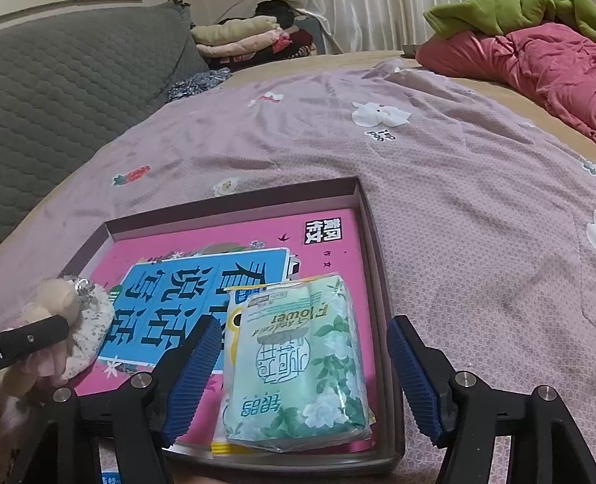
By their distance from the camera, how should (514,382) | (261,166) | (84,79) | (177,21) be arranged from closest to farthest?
(514,382), (261,166), (84,79), (177,21)

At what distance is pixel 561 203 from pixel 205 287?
0.343 metres

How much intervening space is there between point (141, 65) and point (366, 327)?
1312mm

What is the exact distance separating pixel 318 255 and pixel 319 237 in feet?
0.072

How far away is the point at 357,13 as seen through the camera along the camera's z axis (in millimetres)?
1947

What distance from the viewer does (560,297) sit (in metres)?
0.143

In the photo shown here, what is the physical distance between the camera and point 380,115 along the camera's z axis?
1.384 ft

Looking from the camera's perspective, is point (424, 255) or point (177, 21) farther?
point (177, 21)

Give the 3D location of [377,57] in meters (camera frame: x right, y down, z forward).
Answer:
(0.339, -0.797, 1.076)

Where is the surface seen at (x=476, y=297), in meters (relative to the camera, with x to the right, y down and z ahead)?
(0.115, 0.036, 0.165)

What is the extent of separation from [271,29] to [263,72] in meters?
0.544

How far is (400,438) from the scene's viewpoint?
0.291ft

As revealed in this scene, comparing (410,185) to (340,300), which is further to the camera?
(410,185)

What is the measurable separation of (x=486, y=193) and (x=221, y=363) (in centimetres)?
26.4

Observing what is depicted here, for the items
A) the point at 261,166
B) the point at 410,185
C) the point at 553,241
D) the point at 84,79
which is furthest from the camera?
the point at 84,79

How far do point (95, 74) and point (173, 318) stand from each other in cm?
102.0

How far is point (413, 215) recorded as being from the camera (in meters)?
0.238

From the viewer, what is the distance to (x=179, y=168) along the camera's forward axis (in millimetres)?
411

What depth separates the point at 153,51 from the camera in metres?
1.032

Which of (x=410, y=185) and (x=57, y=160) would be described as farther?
(x=57, y=160)

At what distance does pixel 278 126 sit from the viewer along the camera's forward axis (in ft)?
1.521

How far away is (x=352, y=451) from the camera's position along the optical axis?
103 millimetres

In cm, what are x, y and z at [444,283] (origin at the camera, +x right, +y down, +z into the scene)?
(9.7, 2.8, 17.9)
